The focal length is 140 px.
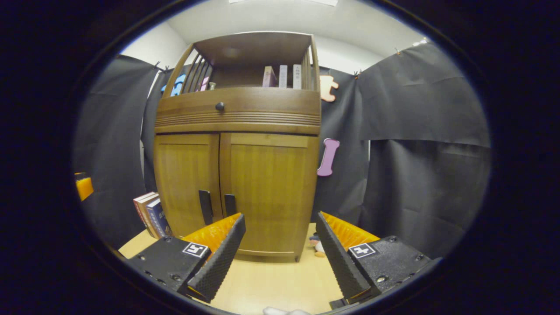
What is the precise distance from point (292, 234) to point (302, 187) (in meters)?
0.197

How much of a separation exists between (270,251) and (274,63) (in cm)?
110.3

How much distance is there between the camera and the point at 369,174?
3.014ft

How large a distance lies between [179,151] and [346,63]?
1.545 m

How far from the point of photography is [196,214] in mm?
383

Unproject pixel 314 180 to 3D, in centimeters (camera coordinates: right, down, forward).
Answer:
(9.1, 6.3, 38.0)

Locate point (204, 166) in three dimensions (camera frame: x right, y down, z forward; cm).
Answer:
(-22.9, 2.0, 36.8)

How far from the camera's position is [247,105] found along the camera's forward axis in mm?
353

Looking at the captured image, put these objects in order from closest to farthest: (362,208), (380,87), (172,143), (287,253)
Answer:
(172,143)
(287,253)
(380,87)
(362,208)

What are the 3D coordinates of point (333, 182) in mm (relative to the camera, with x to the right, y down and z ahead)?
(390, 186, 988)

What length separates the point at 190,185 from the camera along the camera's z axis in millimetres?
370

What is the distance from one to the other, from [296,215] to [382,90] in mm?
1059

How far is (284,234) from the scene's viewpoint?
40.5cm

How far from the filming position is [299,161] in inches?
14.74

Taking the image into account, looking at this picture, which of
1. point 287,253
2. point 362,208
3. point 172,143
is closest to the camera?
point 172,143

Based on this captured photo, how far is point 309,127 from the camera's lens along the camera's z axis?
14.21 inches

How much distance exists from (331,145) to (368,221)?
0.732 m

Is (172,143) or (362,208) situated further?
(362,208)

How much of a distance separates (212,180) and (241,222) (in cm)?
29.0

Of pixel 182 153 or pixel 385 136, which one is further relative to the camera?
pixel 385 136

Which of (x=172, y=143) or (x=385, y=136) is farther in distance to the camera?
(x=385, y=136)

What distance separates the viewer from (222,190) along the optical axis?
1.234 ft

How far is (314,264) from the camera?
1.429 feet
